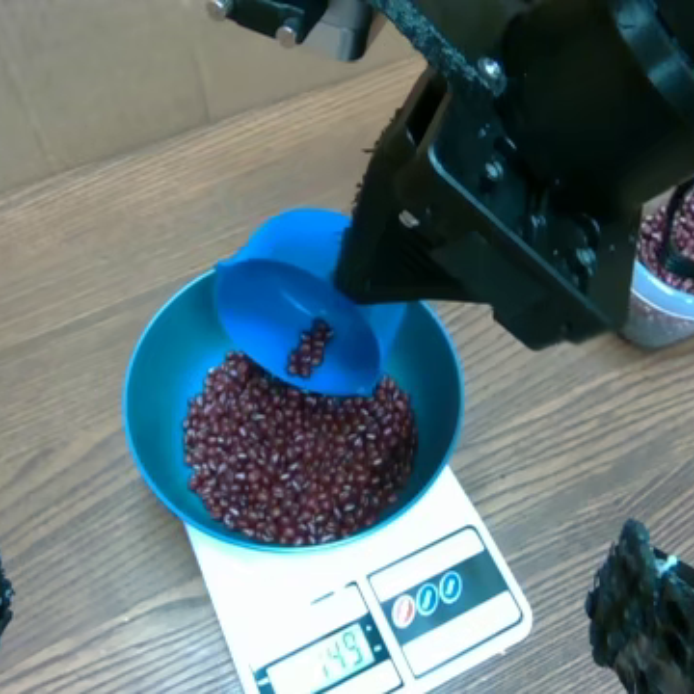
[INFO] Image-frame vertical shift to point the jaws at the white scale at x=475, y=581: down
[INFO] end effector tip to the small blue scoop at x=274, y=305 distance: 8.4 inches
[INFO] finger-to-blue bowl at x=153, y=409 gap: 9.9 inches
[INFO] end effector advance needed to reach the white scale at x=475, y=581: 7.0 inches
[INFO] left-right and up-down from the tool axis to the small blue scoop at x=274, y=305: left 0.7 inches, down 1.6 inches
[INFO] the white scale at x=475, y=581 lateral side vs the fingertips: right
